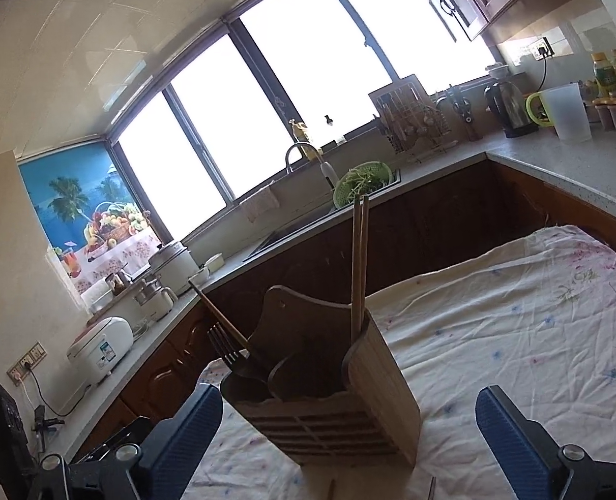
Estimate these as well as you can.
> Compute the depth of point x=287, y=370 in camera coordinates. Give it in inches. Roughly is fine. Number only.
10
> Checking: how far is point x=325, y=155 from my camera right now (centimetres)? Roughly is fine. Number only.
166
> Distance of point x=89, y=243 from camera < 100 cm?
no
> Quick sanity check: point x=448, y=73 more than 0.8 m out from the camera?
yes
